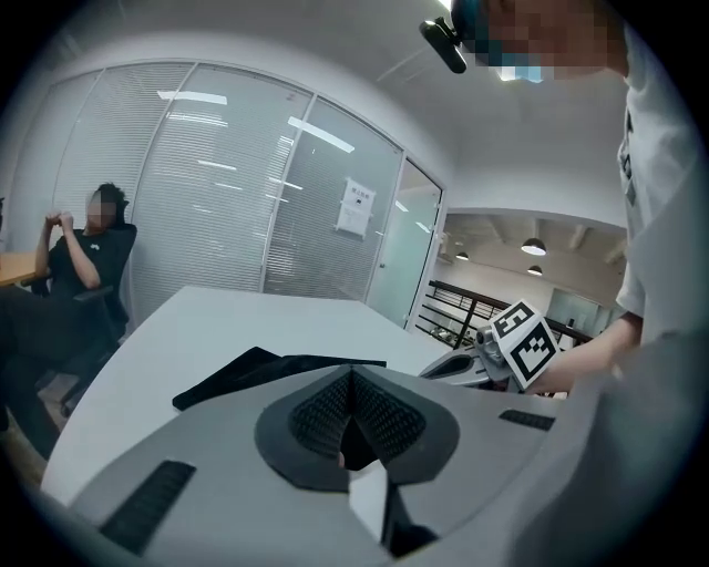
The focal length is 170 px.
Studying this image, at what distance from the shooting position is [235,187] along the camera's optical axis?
88.7 centimetres

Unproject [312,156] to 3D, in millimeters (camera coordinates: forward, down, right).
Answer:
(1072, -966, -287)

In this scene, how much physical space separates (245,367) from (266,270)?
0.982 meters

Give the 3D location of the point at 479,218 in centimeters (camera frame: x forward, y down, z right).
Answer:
(317.8, -151.3, 297.9)

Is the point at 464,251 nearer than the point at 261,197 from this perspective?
No

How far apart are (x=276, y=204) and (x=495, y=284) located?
5.031 metres

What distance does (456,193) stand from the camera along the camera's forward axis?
1928 millimetres

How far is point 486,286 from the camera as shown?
3735 millimetres

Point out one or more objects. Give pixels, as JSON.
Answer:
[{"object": "bag", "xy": [278, 371]}]

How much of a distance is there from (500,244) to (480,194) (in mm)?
2765

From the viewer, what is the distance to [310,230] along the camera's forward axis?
1.242 metres

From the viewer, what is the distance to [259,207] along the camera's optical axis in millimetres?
1010

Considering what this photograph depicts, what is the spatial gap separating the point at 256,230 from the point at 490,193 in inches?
100.03

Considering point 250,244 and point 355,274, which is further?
point 355,274

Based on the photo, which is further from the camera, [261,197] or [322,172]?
[322,172]

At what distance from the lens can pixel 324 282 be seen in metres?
1.424

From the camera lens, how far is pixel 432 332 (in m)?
2.188

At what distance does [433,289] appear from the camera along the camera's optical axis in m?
2.422
